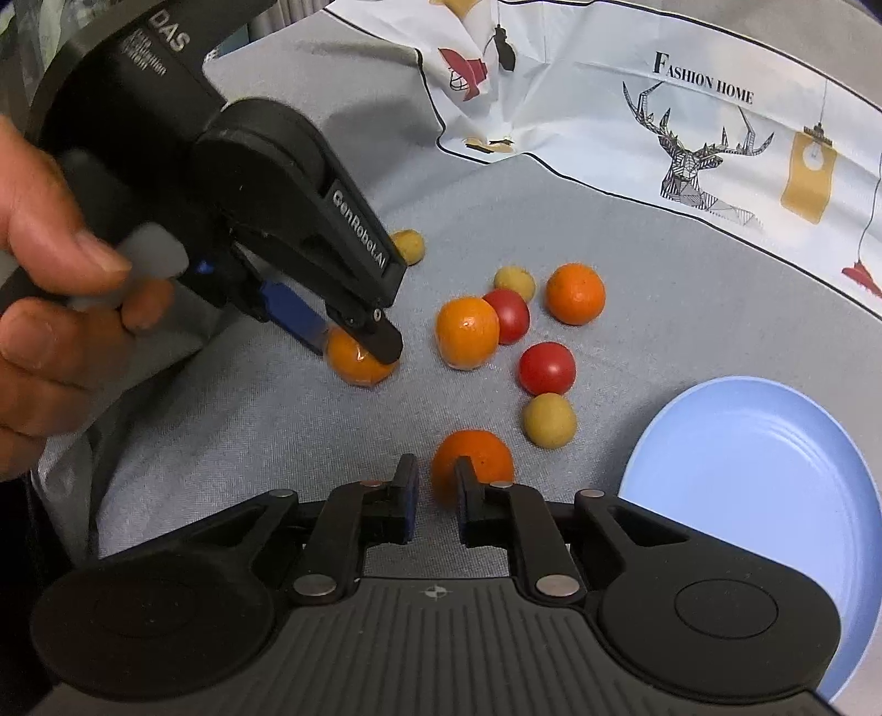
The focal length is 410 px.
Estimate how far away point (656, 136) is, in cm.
38.3
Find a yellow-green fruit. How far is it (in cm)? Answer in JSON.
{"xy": [549, 418], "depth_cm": 20.3}
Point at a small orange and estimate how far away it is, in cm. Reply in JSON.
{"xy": [574, 289], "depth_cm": 24.4}
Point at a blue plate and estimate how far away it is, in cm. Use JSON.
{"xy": [742, 461], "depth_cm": 18.6}
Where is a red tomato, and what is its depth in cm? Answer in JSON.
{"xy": [546, 369], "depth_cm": 21.7}
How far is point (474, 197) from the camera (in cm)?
34.8
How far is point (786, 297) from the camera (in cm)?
26.0
